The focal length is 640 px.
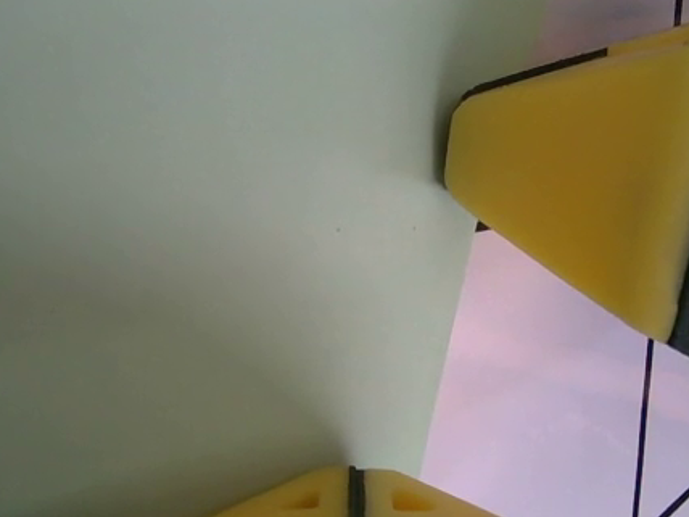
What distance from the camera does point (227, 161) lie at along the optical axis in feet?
0.247

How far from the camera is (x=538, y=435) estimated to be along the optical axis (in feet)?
0.435

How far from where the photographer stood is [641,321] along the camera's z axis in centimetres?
7.4

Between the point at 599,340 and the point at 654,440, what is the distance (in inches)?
2.09

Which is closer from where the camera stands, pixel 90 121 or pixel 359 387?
pixel 90 121

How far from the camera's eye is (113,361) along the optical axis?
0.227 ft

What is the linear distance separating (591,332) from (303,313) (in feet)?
0.271

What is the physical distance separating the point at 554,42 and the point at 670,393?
0.371 ft

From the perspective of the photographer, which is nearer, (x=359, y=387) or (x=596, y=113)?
(x=596, y=113)

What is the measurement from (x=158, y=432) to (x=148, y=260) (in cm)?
2.0

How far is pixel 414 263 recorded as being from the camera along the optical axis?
99mm

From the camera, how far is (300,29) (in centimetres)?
8.0

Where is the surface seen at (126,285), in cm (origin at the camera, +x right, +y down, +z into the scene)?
(-2.4, 0.3, 6.9)

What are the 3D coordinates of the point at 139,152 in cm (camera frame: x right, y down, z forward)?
(-2.2, -1.1, 6.8)

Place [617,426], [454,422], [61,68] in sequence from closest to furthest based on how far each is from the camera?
[61,68] → [454,422] → [617,426]

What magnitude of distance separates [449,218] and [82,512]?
0.219 feet

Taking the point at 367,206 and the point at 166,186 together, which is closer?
the point at 166,186

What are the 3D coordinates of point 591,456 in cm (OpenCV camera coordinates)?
(5.9, 4.7, 15.0)

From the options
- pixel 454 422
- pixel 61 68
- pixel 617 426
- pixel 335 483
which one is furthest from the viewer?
pixel 617 426

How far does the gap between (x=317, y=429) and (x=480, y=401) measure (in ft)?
0.127

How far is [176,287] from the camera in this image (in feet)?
0.239

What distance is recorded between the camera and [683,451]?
192 millimetres

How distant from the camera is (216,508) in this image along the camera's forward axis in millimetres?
81
